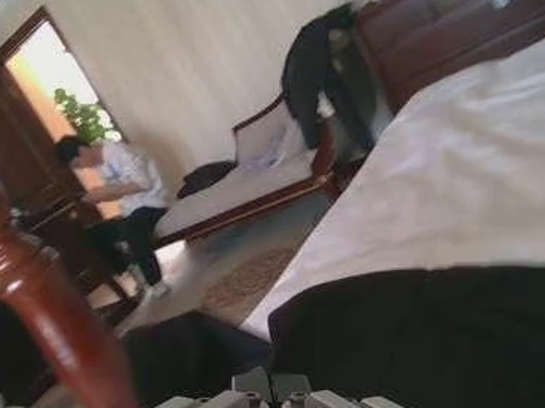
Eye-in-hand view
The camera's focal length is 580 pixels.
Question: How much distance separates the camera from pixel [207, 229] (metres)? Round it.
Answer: about 3.7 meters

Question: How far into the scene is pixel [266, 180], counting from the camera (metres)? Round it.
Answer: about 3.3 meters

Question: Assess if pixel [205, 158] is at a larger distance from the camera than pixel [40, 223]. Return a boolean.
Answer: true

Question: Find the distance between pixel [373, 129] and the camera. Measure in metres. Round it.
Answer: about 3.2 meters

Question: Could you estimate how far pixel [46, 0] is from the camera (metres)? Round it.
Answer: about 4.3 meters

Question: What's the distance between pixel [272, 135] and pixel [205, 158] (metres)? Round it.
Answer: about 0.9 meters

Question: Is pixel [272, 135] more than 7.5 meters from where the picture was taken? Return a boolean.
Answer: false

